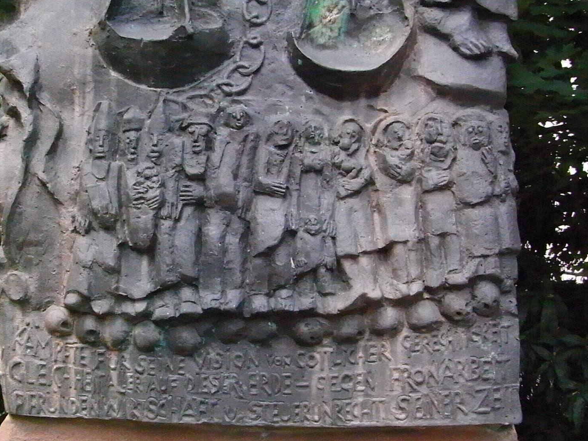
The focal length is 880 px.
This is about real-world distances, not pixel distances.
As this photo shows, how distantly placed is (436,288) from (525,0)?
3.97 feet

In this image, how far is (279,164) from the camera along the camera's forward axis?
2.43 metres

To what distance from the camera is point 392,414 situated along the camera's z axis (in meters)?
2.44

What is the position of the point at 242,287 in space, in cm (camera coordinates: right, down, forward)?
(-14, 18, 240)

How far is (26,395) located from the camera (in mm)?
2466

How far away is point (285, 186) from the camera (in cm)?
242

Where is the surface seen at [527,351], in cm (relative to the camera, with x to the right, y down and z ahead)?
(86, 48, 332)

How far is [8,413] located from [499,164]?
157 cm

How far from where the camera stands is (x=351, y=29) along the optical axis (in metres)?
2.57

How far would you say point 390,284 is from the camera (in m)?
2.44

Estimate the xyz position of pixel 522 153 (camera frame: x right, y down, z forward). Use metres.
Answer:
(0.92, -0.27, 3.58)

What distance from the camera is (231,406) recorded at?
2434 mm

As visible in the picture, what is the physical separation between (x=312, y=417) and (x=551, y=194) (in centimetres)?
174

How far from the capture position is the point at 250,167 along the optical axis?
243 cm

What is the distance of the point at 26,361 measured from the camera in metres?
2.48

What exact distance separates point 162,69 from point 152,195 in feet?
1.23

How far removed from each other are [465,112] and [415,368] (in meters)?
0.73

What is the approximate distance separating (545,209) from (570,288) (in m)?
0.34
